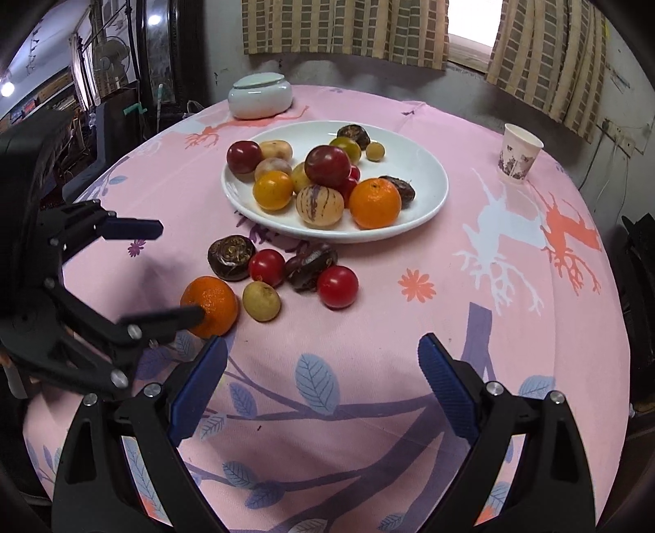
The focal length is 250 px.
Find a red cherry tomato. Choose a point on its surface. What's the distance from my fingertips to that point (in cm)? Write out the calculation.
Where the fingertips would meet: at (326, 337), depth ≈ 12.9 cm
Red cherry tomato: at (337, 285), depth ≈ 17.4 cm
Forward = object depth - fingertip depth = 17.4 - 12.9 = 4.5 cm
Right of the fingertips ≈ 0.8 cm
Down from the fingertips ≈ -2.4 cm
Straight-line distance = √(forward² + right² + down²) = √(4.5² + 0.8² + (-2.4)²) = 5.2 cm
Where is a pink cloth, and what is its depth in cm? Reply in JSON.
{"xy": [508, 274], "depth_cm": 20.3}
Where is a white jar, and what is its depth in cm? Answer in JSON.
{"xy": [262, 95], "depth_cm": 39.7}
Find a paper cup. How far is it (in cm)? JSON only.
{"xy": [522, 146], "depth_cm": 25.6}
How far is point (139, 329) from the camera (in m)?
0.095
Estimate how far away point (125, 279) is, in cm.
20.3
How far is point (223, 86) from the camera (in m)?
1.129
